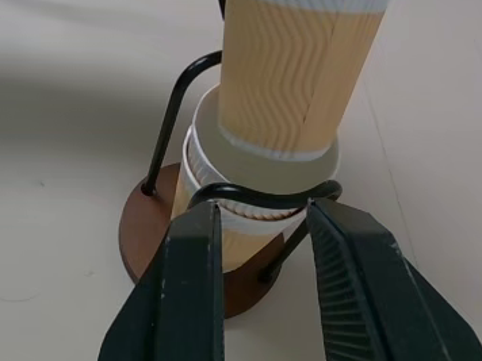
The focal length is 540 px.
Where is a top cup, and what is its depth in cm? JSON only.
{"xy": [305, 6], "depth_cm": 18.0}
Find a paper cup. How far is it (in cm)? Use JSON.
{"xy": [215, 160], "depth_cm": 22.6}
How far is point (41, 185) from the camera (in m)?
0.317
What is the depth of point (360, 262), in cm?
7.4
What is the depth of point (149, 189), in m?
0.315
